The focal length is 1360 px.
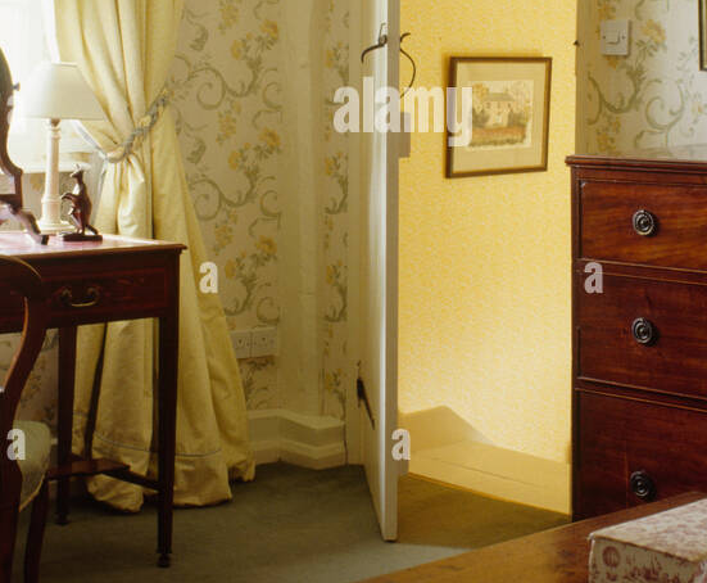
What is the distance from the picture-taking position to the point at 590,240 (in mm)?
3233

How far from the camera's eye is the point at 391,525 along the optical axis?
397 centimetres

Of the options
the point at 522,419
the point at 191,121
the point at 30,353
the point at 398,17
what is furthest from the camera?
the point at 522,419

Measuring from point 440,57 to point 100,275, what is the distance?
2.01 m

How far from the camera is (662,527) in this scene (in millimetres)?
1572

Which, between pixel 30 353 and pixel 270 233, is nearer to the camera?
pixel 30 353

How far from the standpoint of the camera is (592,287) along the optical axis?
324 cm

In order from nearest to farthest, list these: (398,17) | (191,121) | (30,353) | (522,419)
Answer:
(30,353) → (398,17) → (191,121) → (522,419)

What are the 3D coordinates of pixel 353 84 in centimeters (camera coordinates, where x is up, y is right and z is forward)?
(72, 0, 467)

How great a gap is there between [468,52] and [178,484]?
202 centimetres

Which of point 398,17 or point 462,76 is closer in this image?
point 398,17

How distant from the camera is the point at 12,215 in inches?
152

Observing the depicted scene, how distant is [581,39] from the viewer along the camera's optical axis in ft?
13.4

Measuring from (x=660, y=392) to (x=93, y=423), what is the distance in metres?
1.94

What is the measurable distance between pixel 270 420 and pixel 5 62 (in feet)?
5.27

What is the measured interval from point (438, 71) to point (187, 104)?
1063 mm

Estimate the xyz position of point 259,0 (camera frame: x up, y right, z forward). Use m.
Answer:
(1.02, -0.33, 4.69)

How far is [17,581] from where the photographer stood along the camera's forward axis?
358 centimetres

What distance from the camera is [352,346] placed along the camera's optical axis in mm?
4761

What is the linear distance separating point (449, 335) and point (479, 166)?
2.19ft

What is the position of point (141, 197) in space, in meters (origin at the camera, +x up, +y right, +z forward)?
(0.30, -0.66, 4.25)

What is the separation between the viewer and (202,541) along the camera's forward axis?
13.0ft

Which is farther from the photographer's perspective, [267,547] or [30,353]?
[267,547]
